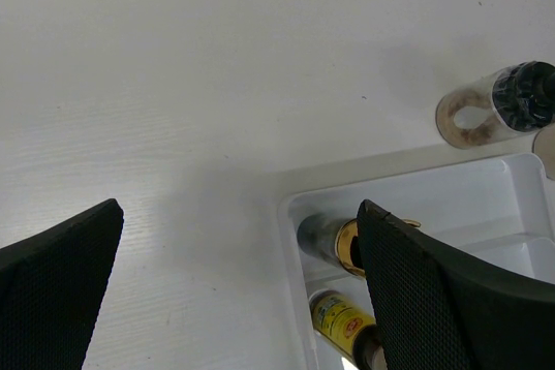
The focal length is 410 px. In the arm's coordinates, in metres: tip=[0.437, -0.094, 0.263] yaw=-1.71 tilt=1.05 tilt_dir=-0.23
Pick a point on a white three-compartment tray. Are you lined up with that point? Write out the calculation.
White three-compartment tray: pixel (486, 207)
Spot straight below the gripper: (206, 218)
Error right in the image ≈ 0.297 m
Error up in the image ≈ 0.016 m
Image right, in the arm's axes = (cos(yaw), sin(yaw)) = (cos(-1.71), sin(-1.71)) = (-0.139, -0.990)
Image up, in the arm's axes = (-sin(yaw), cos(yaw)) = (0.990, -0.139)
Move = error right · image right + error up · image up = 0.297 · (-0.139, -0.990) + 0.016 · (0.990, -0.139) = (-0.025, -0.296) m
New position = tip + move = (0.437, -0.094) + (-0.025, -0.296) = (0.412, -0.390) m
Distance to move = √((-0.025)² + (-0.296)²) = 0.297 m
Lined up (within 0.02 m)? 0.297 ≥ 0.02, so no
